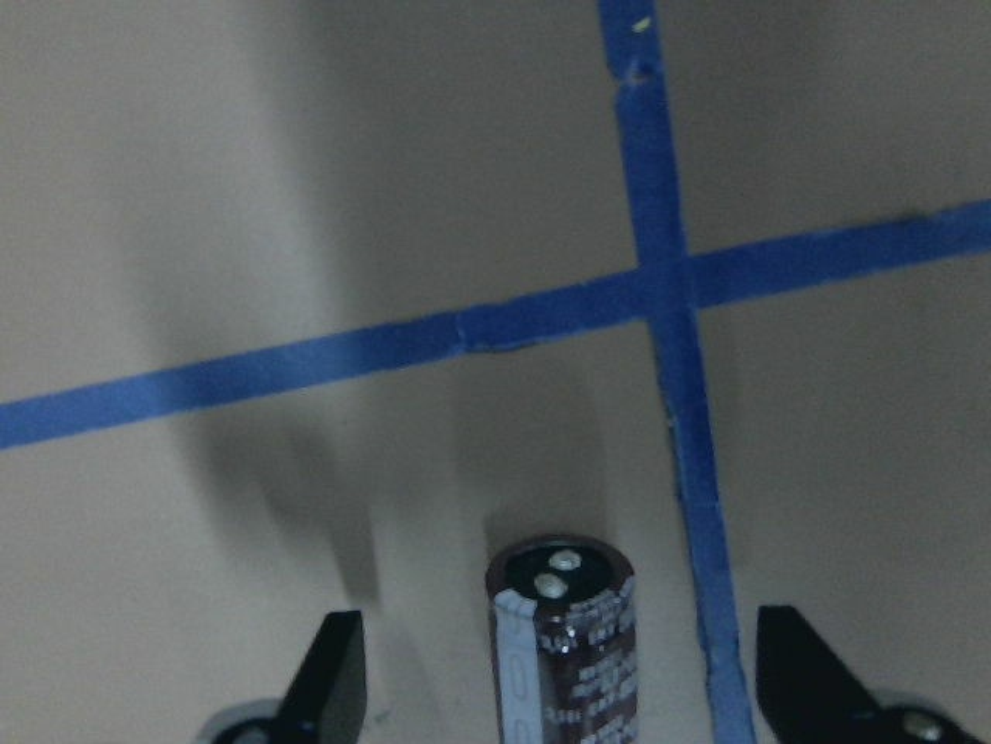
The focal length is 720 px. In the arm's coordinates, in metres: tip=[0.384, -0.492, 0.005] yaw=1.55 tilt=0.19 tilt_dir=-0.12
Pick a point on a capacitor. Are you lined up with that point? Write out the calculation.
Capacitor: at (559, 588)
Spot straight below the gripper: (555, 631)
Error right in the picture: about 0.001 m
Error up in the picture: about 0.014 m
Picture right, in the arm's axes = (cos(yaw), sin(yaw)) = (cos(1.55), sin(1.55)) = (0.021, 1.000)
Picture up, in the arm's axes = (-sin(yaw), cos(yaw)) = (-1.000, 0.021)
Move = error right * picture right + error up * picture up = 0.001 * (0.021, 1.000) + 0.014 * (-1.000, 0.021) = (-0.014, 0.001) m
New position = tip + move = (0.384, -0.492) + (-0.014, 0.001) = (0.370, -0.491) m
Distance to move = sqrt((-0.014)^2 + 0.001^2) = 0.014 m
Lined up (within 0.02 m)? 0.014 < 0.02, so yes
